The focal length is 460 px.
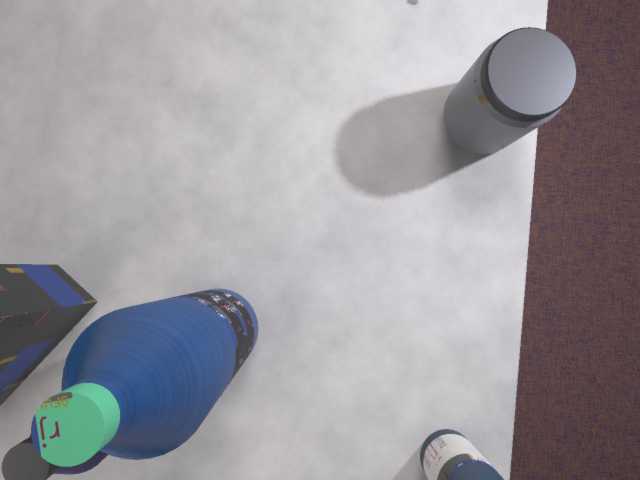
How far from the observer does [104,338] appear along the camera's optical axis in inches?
9.63

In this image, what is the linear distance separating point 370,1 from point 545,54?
21.7 centimetres

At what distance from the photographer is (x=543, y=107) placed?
39.9 cm

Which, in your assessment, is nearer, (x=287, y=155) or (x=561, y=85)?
(x=561, y=85)

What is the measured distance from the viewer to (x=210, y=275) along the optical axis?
504 millimetres

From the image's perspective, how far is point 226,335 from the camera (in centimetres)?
33.0

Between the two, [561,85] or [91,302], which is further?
[91,302]

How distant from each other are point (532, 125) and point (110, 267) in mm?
448

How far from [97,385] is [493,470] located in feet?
1.14

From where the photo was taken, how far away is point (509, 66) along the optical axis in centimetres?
40.0

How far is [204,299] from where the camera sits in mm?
368

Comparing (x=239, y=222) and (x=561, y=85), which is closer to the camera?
(x=561, y=85)

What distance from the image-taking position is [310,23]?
523 millimetres

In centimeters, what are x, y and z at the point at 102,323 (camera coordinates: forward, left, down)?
(26.1, 12.3, 4.7)

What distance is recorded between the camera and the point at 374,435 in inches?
19.58

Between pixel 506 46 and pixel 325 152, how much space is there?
20.5 centimetres

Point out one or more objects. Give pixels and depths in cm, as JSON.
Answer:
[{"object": "jar", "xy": [510, 90], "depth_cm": 39.9}]

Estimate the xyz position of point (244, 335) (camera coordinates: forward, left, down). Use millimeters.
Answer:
(398, 65, 82)
